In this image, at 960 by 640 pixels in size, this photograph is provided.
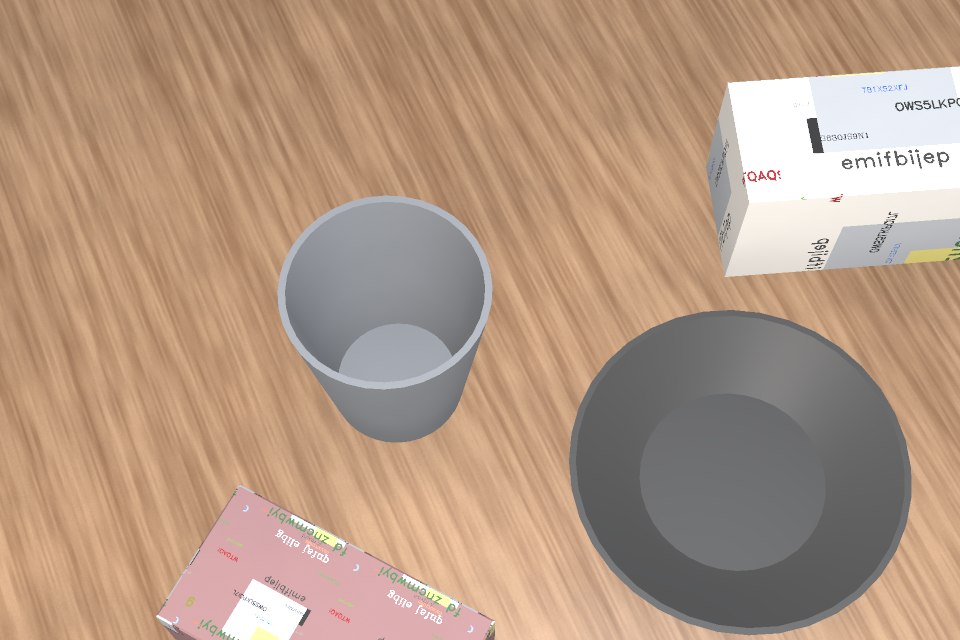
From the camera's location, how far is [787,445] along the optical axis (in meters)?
0.669

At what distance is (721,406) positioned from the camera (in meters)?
0.677

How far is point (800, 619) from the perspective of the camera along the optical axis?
2.021 feet

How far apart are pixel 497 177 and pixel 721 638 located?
0.248 metres

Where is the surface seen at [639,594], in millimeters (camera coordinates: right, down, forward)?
(67, 115, 620)

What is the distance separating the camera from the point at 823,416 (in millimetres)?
669

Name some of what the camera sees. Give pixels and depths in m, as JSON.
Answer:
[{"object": "plate", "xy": [740, 472], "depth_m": 0.664}, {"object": "cup", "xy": [387, 311], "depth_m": 0.685}]

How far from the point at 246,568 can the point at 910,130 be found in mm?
344

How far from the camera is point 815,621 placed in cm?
61.5

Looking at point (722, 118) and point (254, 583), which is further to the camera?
point (722, 118)

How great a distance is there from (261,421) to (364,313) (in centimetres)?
6.8

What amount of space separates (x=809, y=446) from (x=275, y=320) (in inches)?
10.01

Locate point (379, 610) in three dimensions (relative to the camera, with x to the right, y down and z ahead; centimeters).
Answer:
(-3.9, 11.2, 56.8)

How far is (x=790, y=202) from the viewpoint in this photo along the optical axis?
25.37 inches

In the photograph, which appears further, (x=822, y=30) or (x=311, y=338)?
(x=822, y=30)

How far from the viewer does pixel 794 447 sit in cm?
66.9

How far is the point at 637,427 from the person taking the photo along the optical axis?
2.196 ft

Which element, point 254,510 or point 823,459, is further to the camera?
point 823,459
